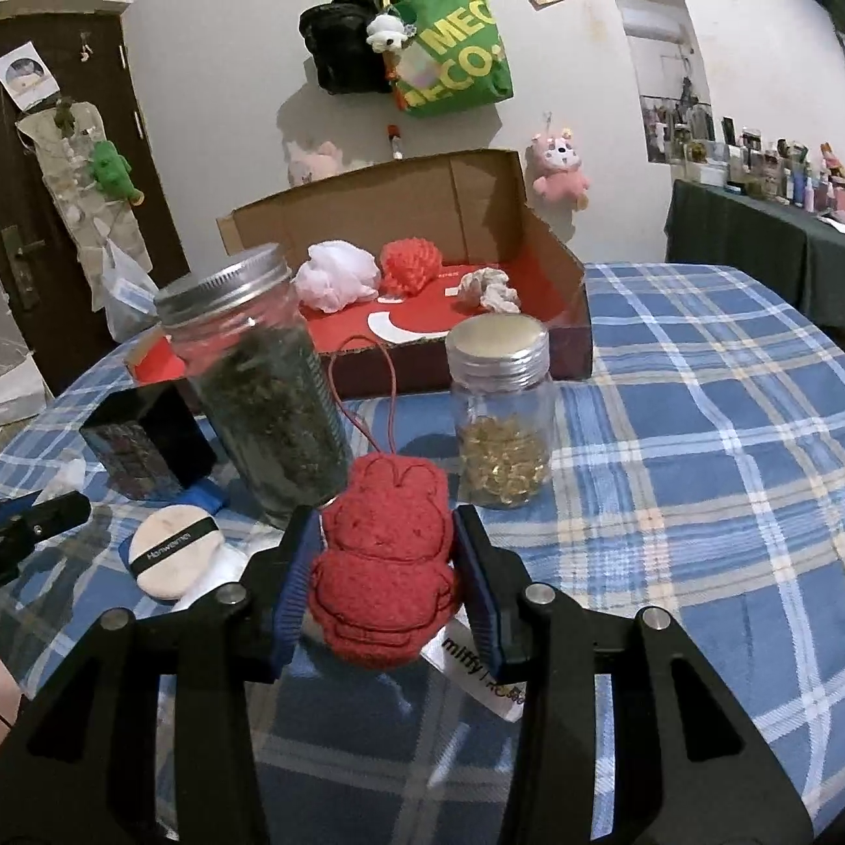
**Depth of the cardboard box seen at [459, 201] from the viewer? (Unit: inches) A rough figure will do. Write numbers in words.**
sixteen inches

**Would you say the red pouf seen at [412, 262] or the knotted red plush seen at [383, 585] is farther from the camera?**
the red pouf

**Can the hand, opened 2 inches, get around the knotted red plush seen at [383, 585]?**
yes

